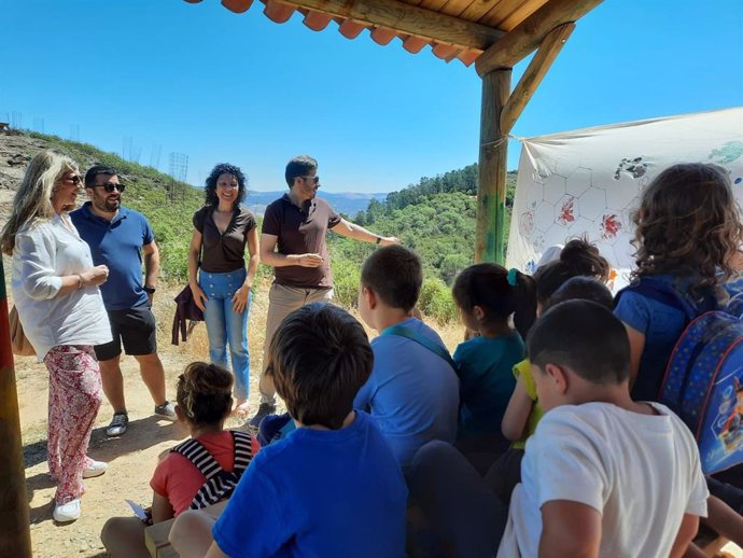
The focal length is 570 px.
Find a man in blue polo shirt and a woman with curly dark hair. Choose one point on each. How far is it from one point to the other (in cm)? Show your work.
Man in blue polo shirt: pixel (124, 290), depth ≈ 361.4 cm
Woman with curly dark hair: pixel (225, 273), depth ≈ 385.7 cm
Offset across the image ≈ 58.7 cm
Depth offset = 385.7 - 361.4 = 24.3 cm
Straight-line distance = √(offset across the image² + depth offset²) = √(58.7² + 24.3²) = 63.5 cm
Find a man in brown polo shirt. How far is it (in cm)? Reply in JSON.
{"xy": [299, 254], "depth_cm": 383.4}
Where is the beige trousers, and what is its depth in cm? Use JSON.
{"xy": [277, 316], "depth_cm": 389.3}
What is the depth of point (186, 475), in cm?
215.5
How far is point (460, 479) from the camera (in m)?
1.926
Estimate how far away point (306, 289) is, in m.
3.887
